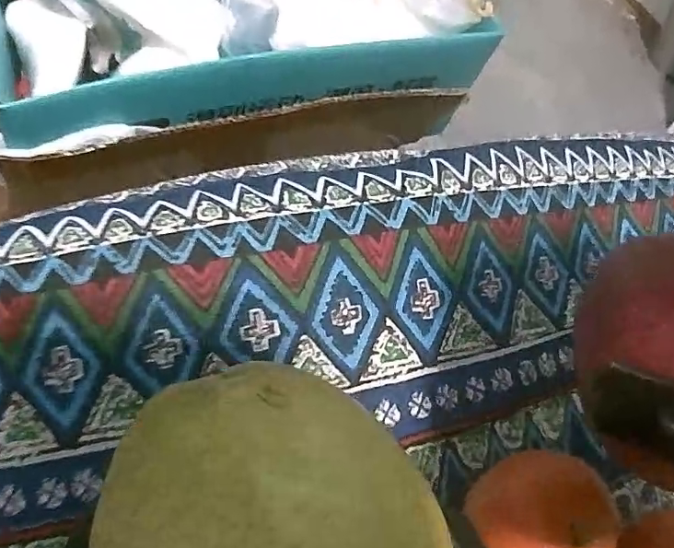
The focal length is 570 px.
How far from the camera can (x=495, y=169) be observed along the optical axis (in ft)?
0.88

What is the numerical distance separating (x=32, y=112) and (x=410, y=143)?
29.0cm

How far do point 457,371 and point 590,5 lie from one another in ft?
4.79

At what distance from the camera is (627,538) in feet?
0.66

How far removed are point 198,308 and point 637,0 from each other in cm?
168.3

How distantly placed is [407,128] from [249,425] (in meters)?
0.39

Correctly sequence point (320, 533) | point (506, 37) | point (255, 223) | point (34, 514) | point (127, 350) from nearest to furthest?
point (320, 533)
point (34, 514)
point (127, 350)
point (255, 223)
point (506, 37)

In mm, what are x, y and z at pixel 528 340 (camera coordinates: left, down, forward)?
(-89, 28, 250)

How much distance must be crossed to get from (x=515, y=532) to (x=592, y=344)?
70mm

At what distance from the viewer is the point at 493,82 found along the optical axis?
96.2 centimetres

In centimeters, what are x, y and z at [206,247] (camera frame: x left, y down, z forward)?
(4.9, -1.1, 21.0)

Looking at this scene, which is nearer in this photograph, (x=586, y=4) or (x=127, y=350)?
(x=127, y=350)

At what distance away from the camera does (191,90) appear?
312 millimetres

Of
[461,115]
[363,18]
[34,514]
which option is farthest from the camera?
[461,115]

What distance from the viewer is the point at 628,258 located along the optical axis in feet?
0.47

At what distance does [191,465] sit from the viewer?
0.08 metres

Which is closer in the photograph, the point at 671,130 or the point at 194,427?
the point at 194,427

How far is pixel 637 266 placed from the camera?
0.14 m

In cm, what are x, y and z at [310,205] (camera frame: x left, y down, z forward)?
(1.0, -2.8, 22.8)

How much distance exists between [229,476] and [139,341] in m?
0.13

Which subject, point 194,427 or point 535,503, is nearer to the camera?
point 194,427

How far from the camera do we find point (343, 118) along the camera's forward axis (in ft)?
1.28

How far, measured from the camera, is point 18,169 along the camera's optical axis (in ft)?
0.99
